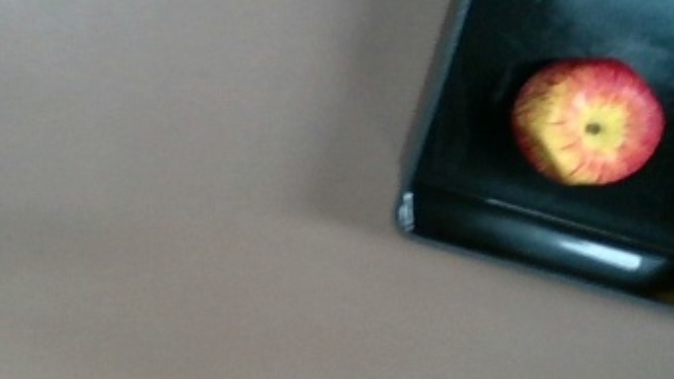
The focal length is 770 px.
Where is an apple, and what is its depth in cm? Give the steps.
Pixel: (588, 117)
Endpoints: (512, 121), (663, 121)
Size in the image = 663 - 512 = 151 px
True size: about 7.5 cm
Depth = focal length * true size / size in the image = 770 * 7.5 / 151 = 38.2 cm
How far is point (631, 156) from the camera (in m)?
0.397
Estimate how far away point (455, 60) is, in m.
0.457
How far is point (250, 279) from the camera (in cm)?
49.6
